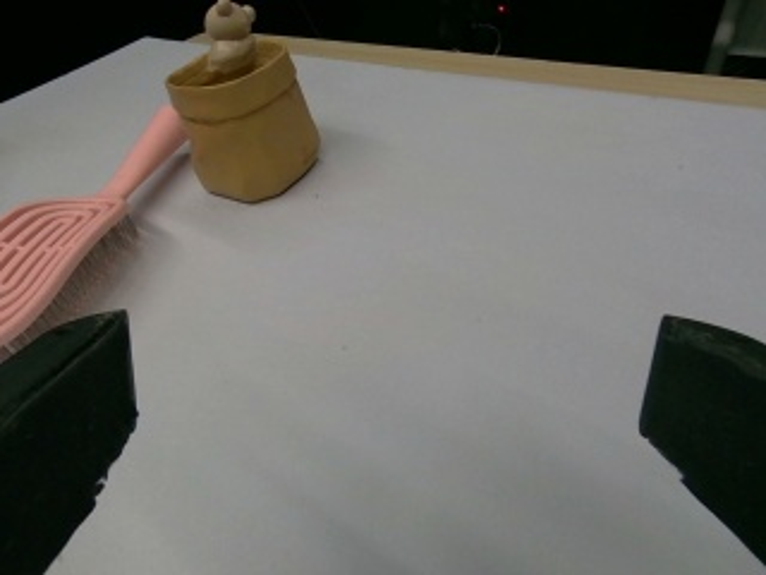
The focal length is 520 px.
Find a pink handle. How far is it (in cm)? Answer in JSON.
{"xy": [163, 137], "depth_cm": 36.0}
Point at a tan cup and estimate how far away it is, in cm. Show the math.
Pixel: (245, 113)
Opposite edges: (230, 76), (271, 194)
Span in pixels = √((271 - 230)² + (194 - 76)²) = 125 px
Real span ≈ 7.4 cm
Distance from the camera = focal length × real span / span in pixels = 520 × 7.4 / 125 = 30.8 cm
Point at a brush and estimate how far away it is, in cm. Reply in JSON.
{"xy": [15, 283], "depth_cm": 25.1}
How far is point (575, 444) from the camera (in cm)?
18.2
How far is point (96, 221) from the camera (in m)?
0.279
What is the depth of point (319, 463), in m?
0.193
